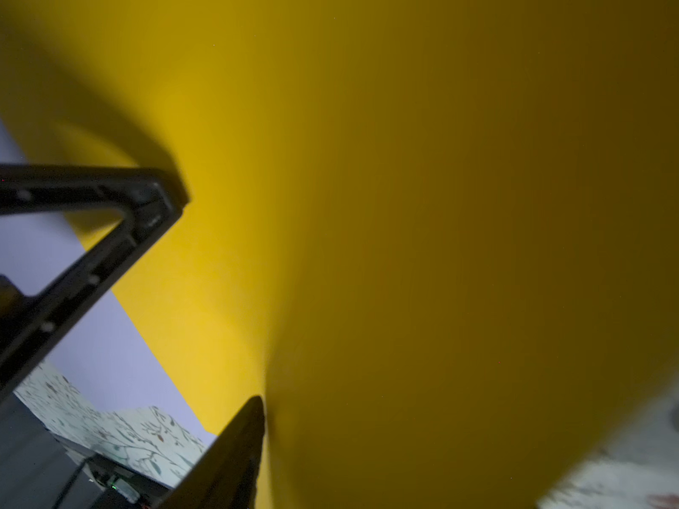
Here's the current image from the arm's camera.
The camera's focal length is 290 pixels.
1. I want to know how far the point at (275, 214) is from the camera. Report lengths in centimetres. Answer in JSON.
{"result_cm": 8.1}
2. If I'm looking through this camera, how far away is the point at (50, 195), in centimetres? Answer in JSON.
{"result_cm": 7.1}
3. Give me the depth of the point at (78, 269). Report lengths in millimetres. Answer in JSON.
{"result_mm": 76}
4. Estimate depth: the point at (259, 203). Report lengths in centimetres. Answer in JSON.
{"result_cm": 8.1}
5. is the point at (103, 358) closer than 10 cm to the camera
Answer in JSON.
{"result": false}
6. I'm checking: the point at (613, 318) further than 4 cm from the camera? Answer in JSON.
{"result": true}
